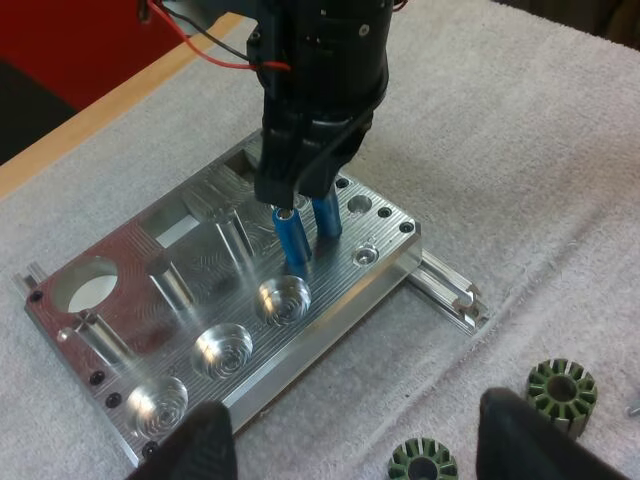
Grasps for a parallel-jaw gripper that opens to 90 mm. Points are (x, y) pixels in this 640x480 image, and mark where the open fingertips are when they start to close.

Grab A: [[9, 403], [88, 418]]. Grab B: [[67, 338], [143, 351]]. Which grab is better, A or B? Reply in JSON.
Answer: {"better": "B", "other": "misses"}

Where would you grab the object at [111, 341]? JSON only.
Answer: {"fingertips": [[80, 364], [130, 321]]}

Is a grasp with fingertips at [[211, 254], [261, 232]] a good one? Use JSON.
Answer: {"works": true}

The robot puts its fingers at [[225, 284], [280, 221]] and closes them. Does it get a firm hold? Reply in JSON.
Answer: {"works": false, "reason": "slips"}

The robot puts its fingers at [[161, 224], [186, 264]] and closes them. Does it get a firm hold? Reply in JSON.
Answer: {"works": false, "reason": "misses"}

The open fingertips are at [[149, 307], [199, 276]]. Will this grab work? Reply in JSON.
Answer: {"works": true}

